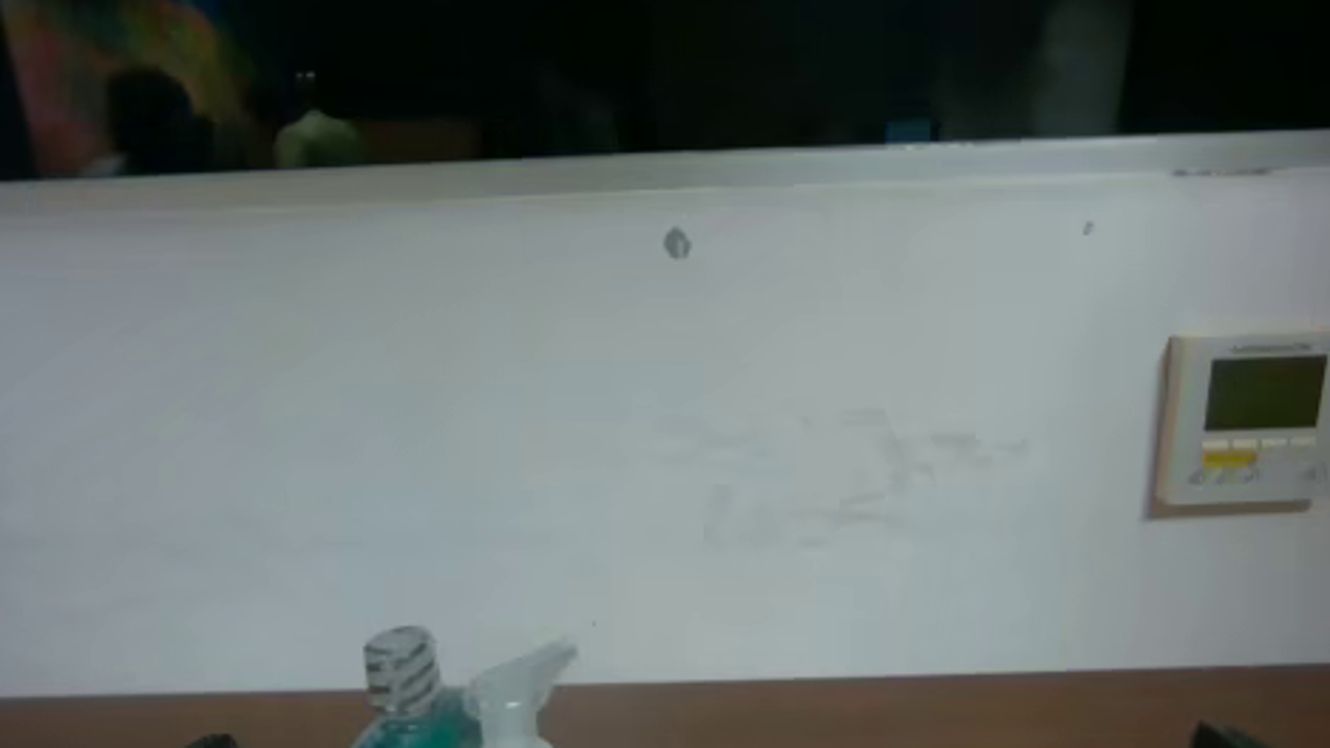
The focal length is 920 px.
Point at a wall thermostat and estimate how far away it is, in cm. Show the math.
Position in the image: (1260, 383)
Endpoints: (1257, 335), (1257, 500)
Apparent size = 500 − 335 = 165 px
True size ≈ 12.1 cm
Distance = focal length × true size ÷ apparent size = 920 × 12.1 ÷ 165 = 67.5 cm
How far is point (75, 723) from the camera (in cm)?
68.2
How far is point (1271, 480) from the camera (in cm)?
65.9
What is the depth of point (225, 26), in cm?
63.0
